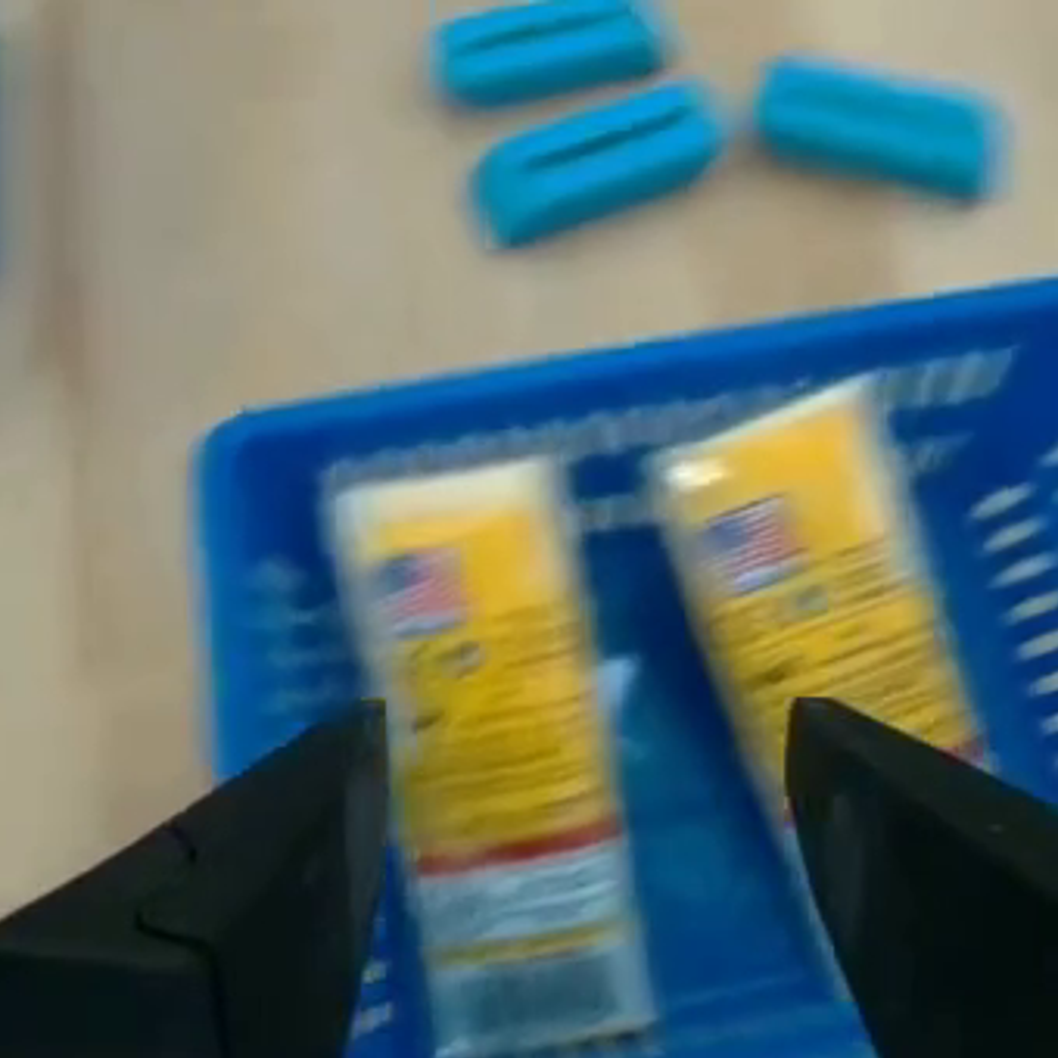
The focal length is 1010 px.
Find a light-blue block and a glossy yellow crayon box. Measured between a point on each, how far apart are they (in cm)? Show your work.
Light-blue block: at (847, 122), depth ≈ 22.7 cm
Glossy yellow crayon box: at (455, 546), depth ≈ 15.6 cm
Gap in the image plane ≈ 13.0 cm
Depth gap = 22.7 - 15.6 = 7.1 cm
Distance = sqrt(gap in the image plane^2 + depth gap^2) = sqrt(13.0^2 + 7.1^2) = 14.8 cm
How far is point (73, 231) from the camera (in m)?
0.241
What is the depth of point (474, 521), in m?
0.157
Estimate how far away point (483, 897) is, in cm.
16.0
